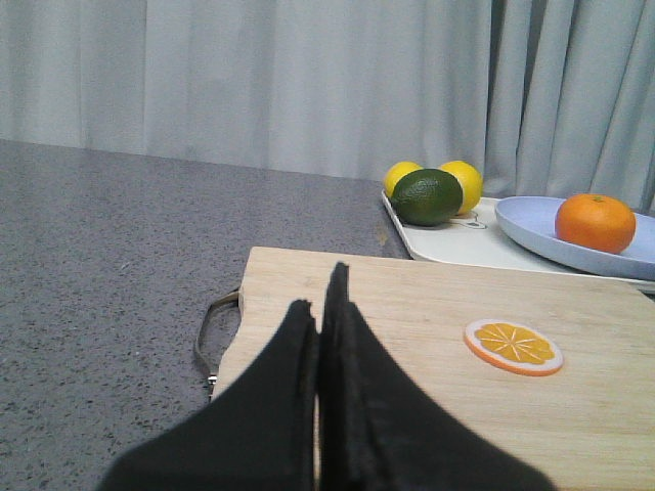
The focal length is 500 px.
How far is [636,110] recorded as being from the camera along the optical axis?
784 millimetres

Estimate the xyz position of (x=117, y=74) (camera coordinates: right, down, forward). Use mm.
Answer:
(-300, -212, 719)

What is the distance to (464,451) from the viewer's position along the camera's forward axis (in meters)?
0.064

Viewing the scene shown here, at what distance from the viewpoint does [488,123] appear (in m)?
0.777

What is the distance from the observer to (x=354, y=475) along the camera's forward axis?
0.215ft

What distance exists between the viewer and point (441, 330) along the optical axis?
0.323 m

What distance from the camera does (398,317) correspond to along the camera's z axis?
33.2 centimetres

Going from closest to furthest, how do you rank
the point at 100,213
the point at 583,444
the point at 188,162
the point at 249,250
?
the point at 583,444 → the point at 249,250 → the point at 100,213 → the point at 188,162

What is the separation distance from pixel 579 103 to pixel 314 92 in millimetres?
409

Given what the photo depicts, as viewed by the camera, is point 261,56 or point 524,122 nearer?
point 261,56

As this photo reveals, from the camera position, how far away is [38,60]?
706 mm

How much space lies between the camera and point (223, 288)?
1.232ft

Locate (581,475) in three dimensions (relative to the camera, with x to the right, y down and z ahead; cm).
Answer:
(10.9, 10.8, 21.7)

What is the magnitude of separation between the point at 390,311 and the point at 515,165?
1.837ft

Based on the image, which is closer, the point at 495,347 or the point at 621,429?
the point at 621,429

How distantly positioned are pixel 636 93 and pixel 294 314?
2.753 feet

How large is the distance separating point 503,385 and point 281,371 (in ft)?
0.734

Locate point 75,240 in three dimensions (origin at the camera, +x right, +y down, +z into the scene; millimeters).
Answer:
(-215, 15, 430)

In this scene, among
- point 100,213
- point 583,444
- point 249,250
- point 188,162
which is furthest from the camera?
point 188,162

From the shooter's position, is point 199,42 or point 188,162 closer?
point 199,42

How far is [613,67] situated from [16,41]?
33.77 inches

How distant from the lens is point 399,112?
0.767 m

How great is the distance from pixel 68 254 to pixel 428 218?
0.359 m
